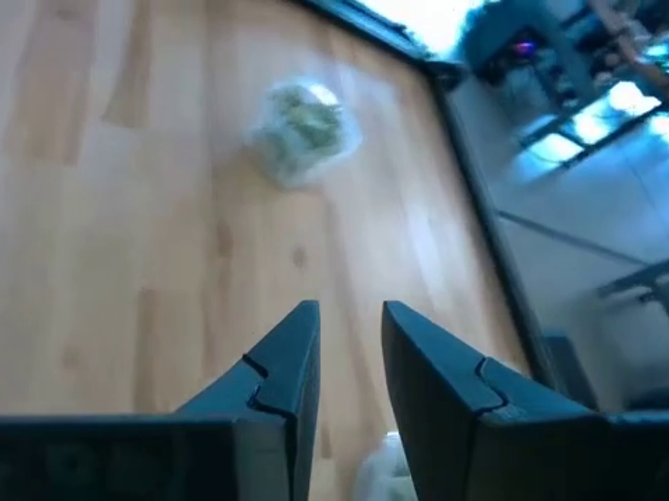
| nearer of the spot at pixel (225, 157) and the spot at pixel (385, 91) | The spot at pixel (225, 157) |
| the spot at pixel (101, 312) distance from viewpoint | 10.3 in |
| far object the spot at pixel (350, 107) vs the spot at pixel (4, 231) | The spot at pixel (350, 107) |
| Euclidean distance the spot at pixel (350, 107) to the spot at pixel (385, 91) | 4.0 in |
